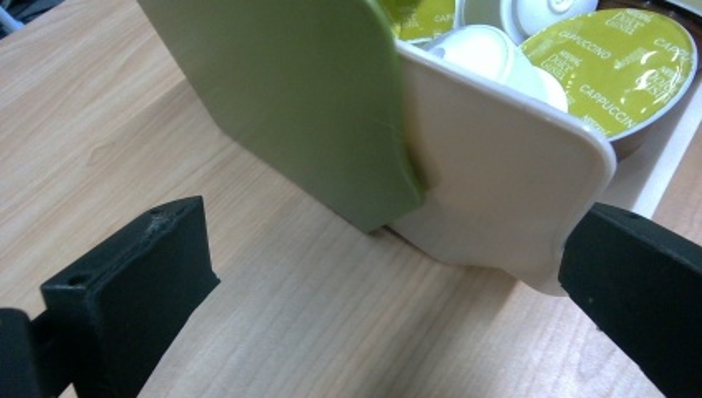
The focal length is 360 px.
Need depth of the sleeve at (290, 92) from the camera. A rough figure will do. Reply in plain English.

It's about 12 centimetres away.

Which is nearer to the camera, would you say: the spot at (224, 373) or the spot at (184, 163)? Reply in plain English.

Going with the spot at (224, 373).

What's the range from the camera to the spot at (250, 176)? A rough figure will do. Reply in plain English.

Close to 21 centimetres.

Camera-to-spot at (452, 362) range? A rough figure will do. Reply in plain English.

That's 15 centimetres.

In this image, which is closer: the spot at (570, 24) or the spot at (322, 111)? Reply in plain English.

Pretty sure it's the spot at (322, 111).

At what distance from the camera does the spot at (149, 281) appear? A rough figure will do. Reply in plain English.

It's 7 centimetres away.

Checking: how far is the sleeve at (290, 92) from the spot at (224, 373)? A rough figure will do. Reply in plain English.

12 centimetres

